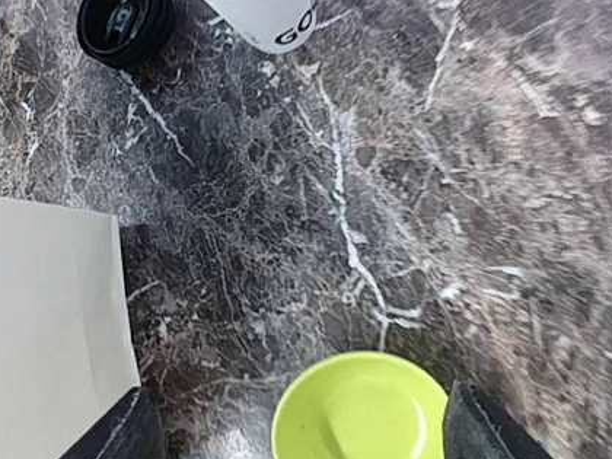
Question: Move the end effector until it points at the green bowl located at column 360, row 430 — how far in each direction, sideways and vertical, in cm? Reply in plain English.
Answer: Before approaching the green bowl located at column 360, row 430, the arm must first move 3.8 centimetres right and 20.4 centimetres down.

Question: How much does the wrist need to advance for the fingertips to be even with the green bowl located at column 360, row 430, in cm? Reply in plain English.
Answer: For the fingertips to be even with the green bowl located at column 360, row 430, the arm must advance 13.1 centimetres.

